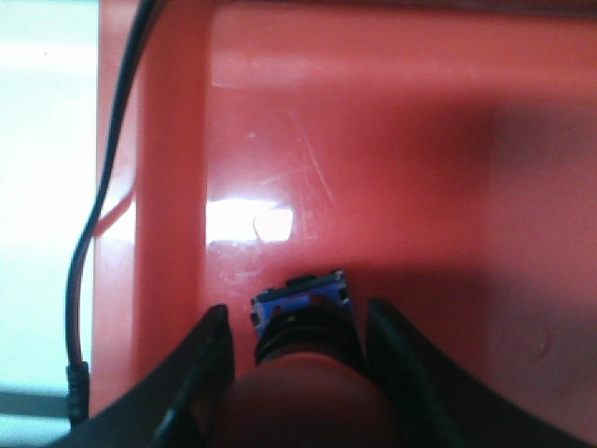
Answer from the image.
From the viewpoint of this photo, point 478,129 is 15cm away.
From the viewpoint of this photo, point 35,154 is 16cm away.
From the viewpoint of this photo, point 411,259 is 16cm away.
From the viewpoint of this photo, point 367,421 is 8cm away.
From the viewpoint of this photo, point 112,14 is 13cm away.
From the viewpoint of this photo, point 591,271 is 15cm away.
